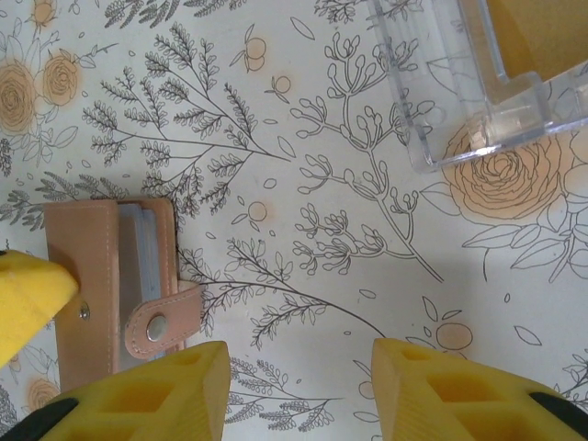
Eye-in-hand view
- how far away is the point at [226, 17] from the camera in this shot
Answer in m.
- Approx. 0.155 m.
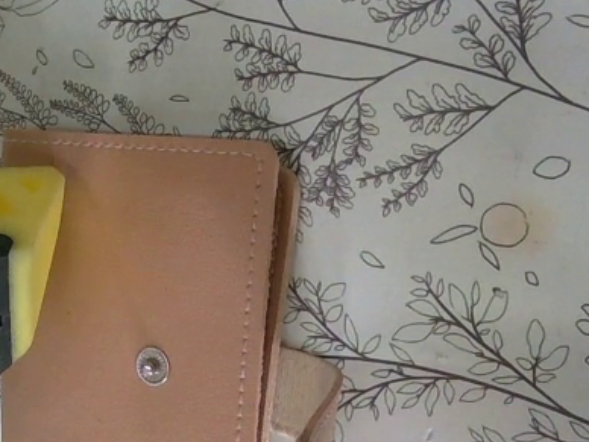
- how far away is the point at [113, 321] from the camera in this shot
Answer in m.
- Approx. 0.138 m.
